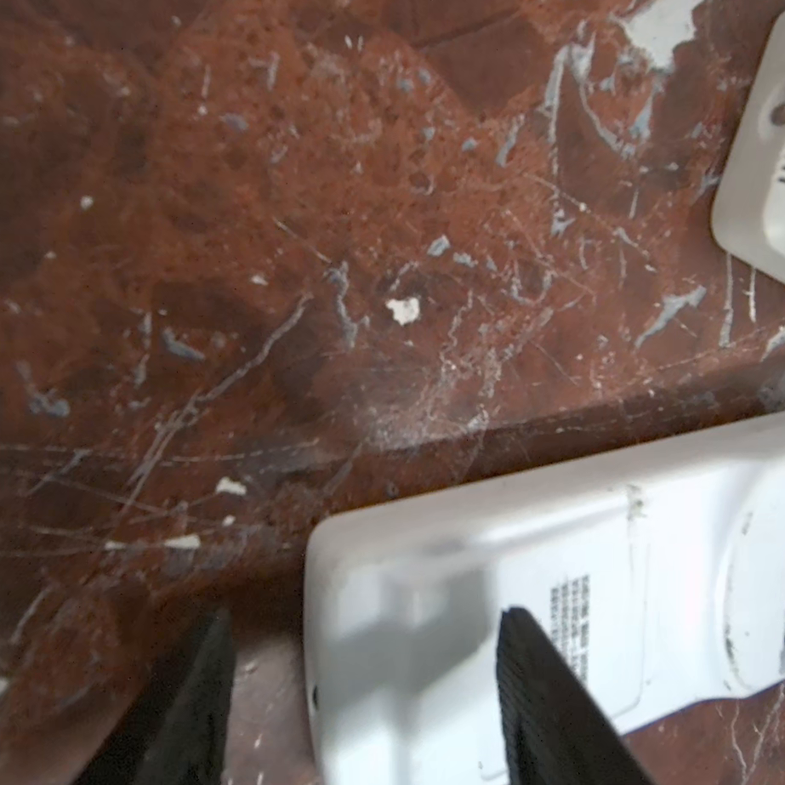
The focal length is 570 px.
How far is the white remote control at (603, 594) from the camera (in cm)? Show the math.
Actual size ≈ 5.5 cm
Opposite edges: (573, 461), (635, 730)
Apparent size = √((635 - 573)² + (730 - 461)²) = 276 px
Distance = focal length × actual size / apparent size = 570 × 5.5 / 276 = 11.4 cm
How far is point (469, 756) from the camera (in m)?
0.102
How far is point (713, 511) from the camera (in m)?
0.116
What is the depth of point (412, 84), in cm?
10.0
